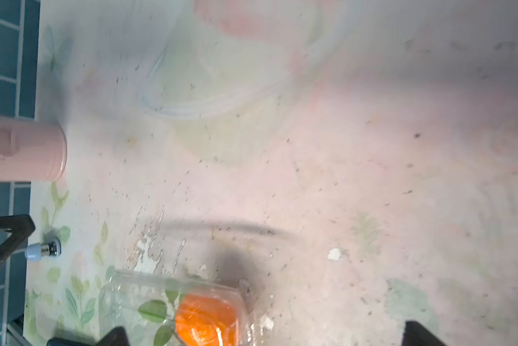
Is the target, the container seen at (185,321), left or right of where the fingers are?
Left.
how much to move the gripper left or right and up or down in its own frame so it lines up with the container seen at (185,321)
Left by 2.5 inches, down by 4.8 inches.
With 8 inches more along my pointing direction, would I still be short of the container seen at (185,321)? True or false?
False.
